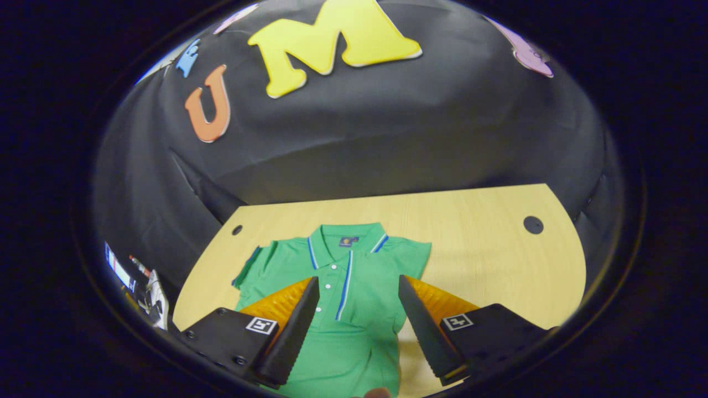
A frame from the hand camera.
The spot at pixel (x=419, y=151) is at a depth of 352 mm.
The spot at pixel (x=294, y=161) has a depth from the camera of 448 mm.
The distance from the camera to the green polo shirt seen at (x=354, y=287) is 269 mm.
